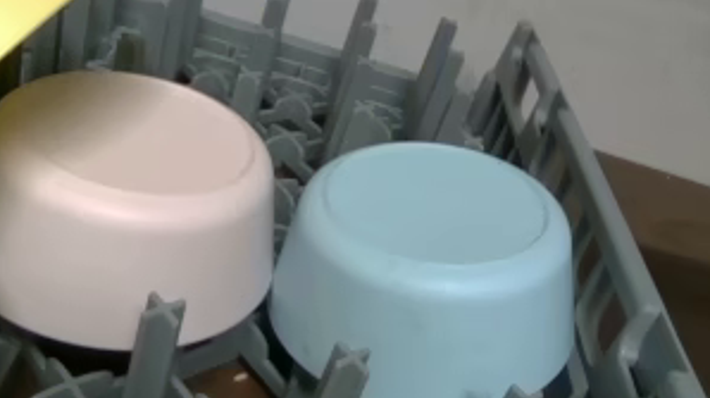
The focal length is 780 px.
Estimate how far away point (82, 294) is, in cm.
23.8
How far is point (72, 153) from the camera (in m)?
0.246
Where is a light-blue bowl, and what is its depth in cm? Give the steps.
Position in the image: (427, 251)
Opposite edges: (275, 280), (570, 280)
Apparent span = 570 - 275 = 295 px
True span ≈ 10.2 cm
Distance from the camera = focal length · true span / apparent span = 780 · 10.2 / 295 = 27.0 cm
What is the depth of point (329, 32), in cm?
59.6
